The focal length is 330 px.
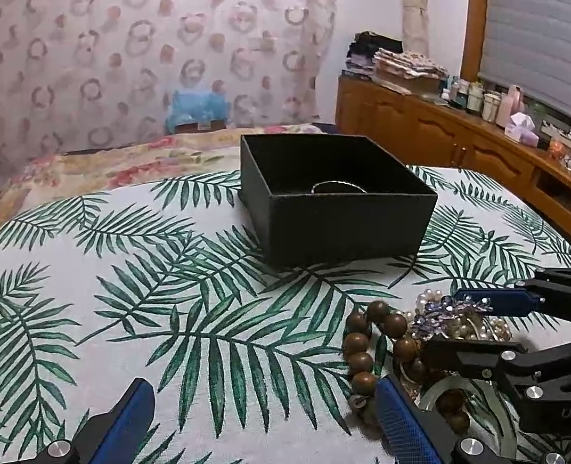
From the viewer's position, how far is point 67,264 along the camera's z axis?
0.218 m

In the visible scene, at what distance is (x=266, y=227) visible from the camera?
0.214m

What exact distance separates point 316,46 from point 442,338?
7.329 feet

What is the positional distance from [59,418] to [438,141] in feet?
5.596

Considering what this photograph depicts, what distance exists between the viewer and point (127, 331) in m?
0.172

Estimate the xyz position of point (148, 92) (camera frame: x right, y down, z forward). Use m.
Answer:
(-0.812, -0.901, 1.781)

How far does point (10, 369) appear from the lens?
0.134m

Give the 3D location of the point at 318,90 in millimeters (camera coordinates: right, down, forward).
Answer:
(241, -1009, 2167)

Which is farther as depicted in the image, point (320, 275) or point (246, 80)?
point (246, 80)

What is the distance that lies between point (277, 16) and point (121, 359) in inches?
86.00

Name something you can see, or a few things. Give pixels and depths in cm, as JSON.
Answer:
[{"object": "brooch", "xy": [458, 307], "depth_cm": 17.3}, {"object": "wooden beads", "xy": [360, 359], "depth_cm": 15.7}, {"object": "wooden cabinet", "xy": [453, 134], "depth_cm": 137.5}, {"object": "open black box", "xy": [336, 219], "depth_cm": 21.5}]

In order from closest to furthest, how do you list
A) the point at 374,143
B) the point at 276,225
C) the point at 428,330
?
the point at 428,330
the point at 276,225
the point at 374,143

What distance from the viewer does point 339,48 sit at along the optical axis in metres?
2.044

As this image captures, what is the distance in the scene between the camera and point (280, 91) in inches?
80.70

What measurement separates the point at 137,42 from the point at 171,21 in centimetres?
23.7

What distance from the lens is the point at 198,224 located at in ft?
0.887

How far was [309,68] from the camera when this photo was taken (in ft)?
6.644

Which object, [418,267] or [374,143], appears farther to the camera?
[374,143]
